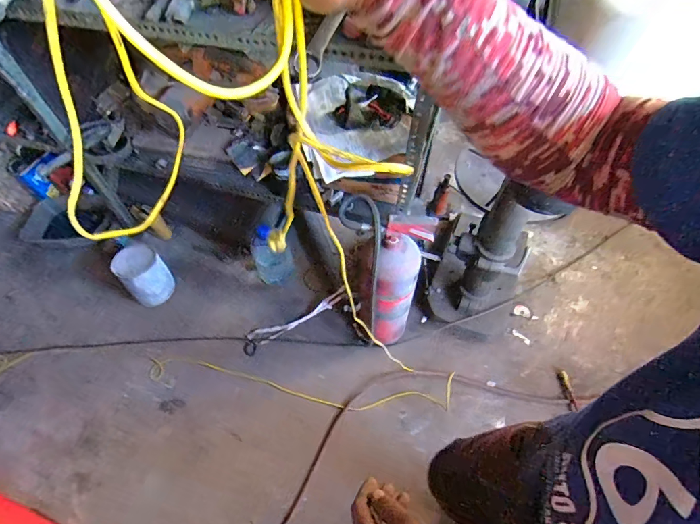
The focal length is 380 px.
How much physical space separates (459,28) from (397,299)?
0.953 meters

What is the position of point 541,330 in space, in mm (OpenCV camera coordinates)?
(741, 265, 1485)

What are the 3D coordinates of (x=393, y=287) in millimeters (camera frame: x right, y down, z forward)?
(124, 72, 1092)

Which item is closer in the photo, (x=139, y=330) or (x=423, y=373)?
(x=423, y=373)

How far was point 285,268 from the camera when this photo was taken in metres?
1.623

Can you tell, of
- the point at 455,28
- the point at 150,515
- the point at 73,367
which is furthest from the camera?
the point at 73,367

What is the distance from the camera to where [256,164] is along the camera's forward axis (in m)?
1.240

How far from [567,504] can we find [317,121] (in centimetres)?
111.1

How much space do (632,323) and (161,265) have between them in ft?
6.218

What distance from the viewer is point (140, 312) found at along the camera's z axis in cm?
160.2

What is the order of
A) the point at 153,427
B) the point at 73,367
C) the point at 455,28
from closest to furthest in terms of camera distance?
the point at 455,28
the point at 153,427
the point at 73,367

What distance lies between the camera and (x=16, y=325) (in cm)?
174.7

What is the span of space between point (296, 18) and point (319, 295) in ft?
4.825

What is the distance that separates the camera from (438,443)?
4.372 ft

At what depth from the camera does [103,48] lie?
1.181 m

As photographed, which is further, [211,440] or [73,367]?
[73,367]

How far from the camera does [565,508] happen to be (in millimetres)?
319

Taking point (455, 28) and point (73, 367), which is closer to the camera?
point (455, 28)

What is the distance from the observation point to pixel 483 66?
241mm

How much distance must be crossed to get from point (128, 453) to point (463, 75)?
5.067 feet

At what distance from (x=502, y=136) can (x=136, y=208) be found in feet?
5.830

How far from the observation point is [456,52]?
0.236m

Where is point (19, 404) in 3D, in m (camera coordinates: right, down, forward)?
(-1.243, 0.537, 1.443)
